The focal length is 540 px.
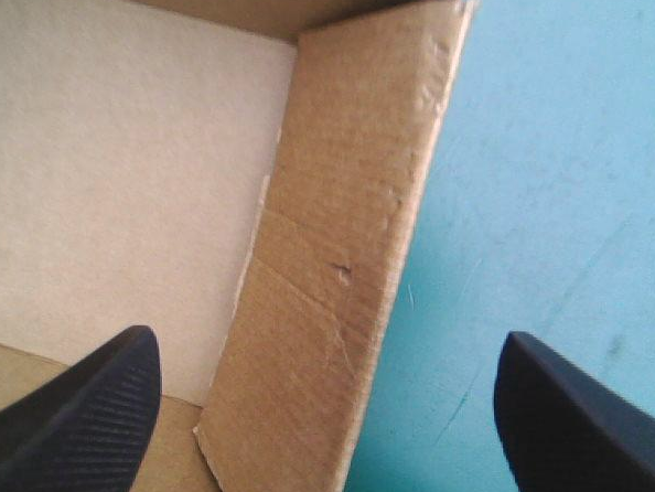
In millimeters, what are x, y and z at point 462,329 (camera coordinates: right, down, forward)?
(62, 38, 254)

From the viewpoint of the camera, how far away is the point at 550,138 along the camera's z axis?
0.786 ft

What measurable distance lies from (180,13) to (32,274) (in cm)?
14.0

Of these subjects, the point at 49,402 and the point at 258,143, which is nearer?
the point at 49,402

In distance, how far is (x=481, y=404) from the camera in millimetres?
257

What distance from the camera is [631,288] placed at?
0.807 ft

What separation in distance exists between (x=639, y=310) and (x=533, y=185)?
0.07m

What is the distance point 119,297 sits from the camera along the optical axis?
0.860ft

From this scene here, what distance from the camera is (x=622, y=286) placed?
24.6 centimetres

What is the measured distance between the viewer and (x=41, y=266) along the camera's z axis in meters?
0.26

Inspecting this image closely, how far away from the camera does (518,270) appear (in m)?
0.25

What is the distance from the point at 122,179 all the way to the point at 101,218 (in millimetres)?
21

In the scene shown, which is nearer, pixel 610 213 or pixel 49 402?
pixel 49 402

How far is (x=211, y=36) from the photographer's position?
0.24 meters

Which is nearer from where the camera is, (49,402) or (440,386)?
(49,402)

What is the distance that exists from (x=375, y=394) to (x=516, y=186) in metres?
0.12

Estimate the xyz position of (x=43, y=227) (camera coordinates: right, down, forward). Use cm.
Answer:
(-13.3, -0.9, 25.7)

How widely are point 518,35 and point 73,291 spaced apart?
0.766 ft

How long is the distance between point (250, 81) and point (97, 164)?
0.08 meters

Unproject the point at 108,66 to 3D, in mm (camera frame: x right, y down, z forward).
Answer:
(-99, -81, 245)

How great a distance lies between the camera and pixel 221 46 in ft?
0.79
